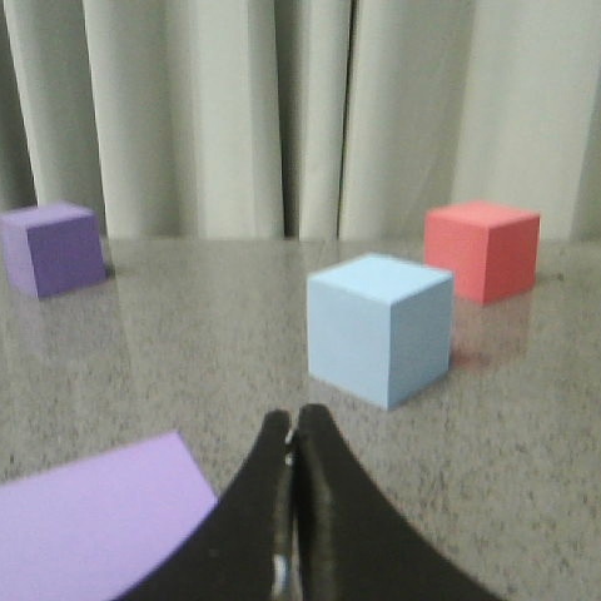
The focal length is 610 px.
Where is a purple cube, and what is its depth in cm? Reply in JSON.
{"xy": [53, 248], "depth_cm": 49.7}
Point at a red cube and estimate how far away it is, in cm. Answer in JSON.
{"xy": [481, 248], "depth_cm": 45.4}
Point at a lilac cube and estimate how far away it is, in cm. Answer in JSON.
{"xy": [88, 518], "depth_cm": 17.0}
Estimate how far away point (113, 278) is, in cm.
54.5
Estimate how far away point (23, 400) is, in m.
0.35
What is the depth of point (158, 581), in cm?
6.5
